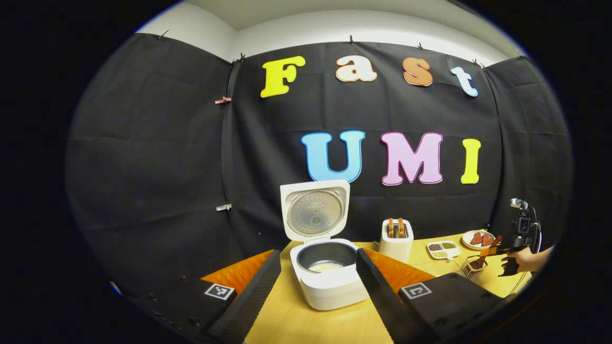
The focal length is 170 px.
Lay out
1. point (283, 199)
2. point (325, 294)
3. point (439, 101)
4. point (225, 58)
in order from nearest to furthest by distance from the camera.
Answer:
1. point (325, 294)
2. point (283, 199)
3. point (439, 101)
4. point (225, 58)

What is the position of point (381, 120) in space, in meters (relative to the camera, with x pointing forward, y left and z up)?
(0.777, -0.386, 0.303)

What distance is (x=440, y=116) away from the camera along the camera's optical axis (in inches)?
25.28

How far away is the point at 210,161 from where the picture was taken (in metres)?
0.88

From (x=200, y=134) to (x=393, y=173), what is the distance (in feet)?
3.47

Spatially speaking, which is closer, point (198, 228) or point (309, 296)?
point (309, 296)

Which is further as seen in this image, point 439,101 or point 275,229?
point 275,229

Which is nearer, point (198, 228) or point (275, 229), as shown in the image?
point (198, 228)

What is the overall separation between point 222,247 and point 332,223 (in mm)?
737

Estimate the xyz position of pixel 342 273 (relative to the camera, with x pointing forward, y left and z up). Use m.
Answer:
(0.355, -0.089, -0.293)

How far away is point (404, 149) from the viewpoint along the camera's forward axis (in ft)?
2.44

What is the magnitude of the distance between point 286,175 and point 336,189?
42.4 centimetres

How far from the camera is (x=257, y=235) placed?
3.279 feet

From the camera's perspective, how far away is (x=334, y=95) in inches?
32.56

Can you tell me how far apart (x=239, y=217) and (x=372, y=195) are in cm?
80.6

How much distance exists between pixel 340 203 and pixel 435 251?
535 millimetres

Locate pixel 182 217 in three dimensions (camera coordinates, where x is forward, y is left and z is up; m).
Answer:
(0.664, 0.625, -0.252)

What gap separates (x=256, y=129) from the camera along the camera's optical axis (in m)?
0.93

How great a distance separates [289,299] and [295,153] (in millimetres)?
765

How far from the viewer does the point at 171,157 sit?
24.87 inches

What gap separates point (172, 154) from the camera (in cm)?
64.1

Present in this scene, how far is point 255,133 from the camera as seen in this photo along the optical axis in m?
0.93

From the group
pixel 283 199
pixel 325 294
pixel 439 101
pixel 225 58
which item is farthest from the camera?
pixel 225 58
